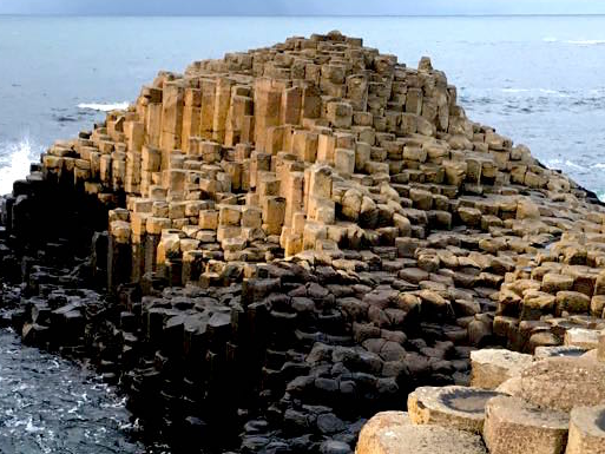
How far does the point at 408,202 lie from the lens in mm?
20460

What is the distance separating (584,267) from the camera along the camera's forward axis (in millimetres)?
16273

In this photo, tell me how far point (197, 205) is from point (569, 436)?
15.7m

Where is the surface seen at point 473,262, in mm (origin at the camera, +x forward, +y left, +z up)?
(17447, -3075, -649)

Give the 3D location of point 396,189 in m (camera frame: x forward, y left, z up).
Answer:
(21.17, -2.05, 0.81)

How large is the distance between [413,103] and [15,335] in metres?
12.0

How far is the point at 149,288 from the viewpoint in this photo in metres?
19.6

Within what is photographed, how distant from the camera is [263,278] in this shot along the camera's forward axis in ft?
54.7

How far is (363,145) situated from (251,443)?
33.5 ft

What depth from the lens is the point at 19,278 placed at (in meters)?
23.8

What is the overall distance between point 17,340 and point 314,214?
6948mm

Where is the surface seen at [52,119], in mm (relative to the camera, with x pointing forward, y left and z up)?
(64858, 16936, 7251)

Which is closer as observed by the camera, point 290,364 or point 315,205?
point 290,364

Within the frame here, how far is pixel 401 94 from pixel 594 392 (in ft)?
65.5

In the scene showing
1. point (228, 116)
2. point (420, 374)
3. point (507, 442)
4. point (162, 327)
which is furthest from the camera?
point (228, 116)

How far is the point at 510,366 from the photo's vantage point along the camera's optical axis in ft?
26.7

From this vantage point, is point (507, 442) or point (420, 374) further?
point (420, 374)

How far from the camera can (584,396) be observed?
6.48 metres

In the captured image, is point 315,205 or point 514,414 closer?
point 514,414

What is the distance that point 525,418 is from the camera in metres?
6.42

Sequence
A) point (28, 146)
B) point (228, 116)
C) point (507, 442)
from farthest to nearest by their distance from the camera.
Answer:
point (28, 146) > point (228, 116) > point (507, 442)

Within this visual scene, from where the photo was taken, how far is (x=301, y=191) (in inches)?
768

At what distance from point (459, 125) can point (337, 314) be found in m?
12.8
